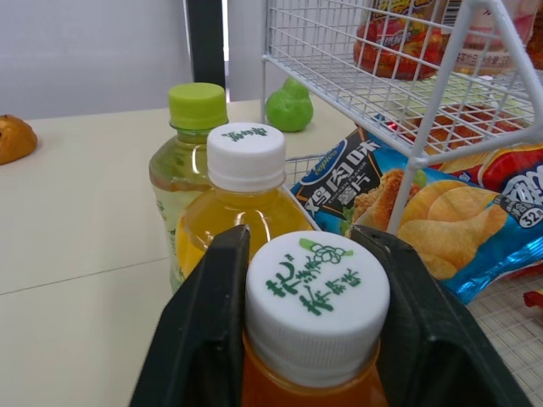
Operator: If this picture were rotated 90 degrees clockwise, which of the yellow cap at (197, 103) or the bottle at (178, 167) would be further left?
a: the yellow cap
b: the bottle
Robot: b
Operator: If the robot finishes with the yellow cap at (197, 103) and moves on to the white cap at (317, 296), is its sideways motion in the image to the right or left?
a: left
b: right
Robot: b
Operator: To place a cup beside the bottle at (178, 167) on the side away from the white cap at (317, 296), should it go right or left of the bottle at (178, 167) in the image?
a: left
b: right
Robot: a
